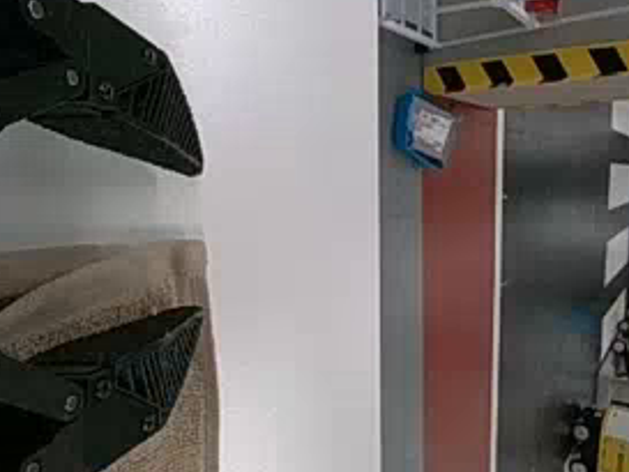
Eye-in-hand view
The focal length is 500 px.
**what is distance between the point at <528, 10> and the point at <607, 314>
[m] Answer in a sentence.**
Between the point at <528, 10> and the point at <607, 314>, the distance is 5.54 m.

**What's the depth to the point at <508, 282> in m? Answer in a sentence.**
From the viewpoint of this photo, the point at <508, 282> is 2.95 m away.

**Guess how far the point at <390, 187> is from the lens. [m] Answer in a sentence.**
In camera coordinates, the point at <390, 187> has a depth of 1.84 m.

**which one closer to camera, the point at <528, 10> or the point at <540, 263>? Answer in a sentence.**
Between the point at <528, 10> and the point at <540, 263>, the one closer to the camera is the point at <528, 10>.

